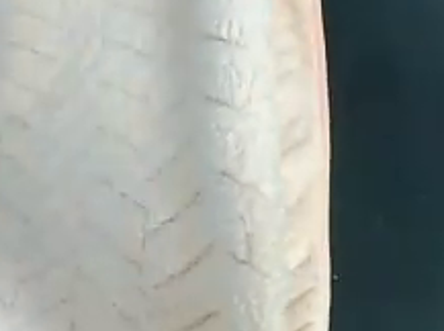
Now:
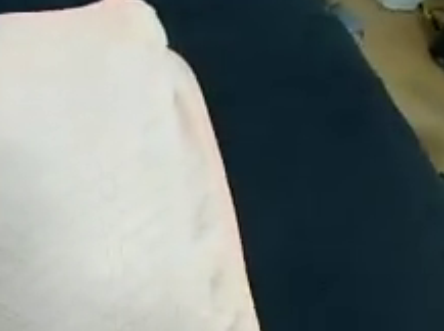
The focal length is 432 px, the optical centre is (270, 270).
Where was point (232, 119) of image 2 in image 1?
[340, 22]
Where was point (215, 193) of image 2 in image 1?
[314, 103]
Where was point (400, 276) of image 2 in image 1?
out of view
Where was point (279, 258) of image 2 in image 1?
[361, 194]
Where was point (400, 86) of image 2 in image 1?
out of view
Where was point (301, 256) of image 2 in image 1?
[383, 198]
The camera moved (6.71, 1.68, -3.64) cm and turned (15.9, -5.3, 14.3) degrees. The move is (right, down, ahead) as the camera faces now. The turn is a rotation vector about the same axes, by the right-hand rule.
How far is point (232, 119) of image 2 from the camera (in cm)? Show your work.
In image 1: (340, 22)
Lens distortion: too large to triangulate
Depth: about 31.8 cm
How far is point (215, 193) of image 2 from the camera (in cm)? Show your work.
In image 1: (314, 103)
Lens distortion: too large to triangulate
Depth: about 28.2 cm
